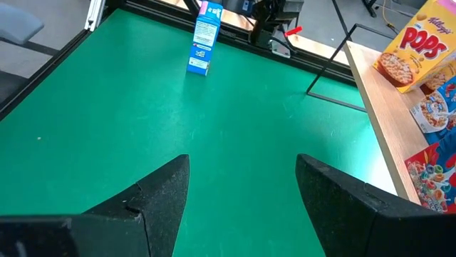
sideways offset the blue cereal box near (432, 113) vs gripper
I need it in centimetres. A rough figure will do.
Right: 28 centimeters.
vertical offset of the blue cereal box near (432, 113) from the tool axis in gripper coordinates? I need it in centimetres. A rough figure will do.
Down: 4 centimeters.
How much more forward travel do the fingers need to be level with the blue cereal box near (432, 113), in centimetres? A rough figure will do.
21 centimeters.
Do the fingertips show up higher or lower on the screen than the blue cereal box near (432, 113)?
Lower.
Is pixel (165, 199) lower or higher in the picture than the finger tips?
Lower.
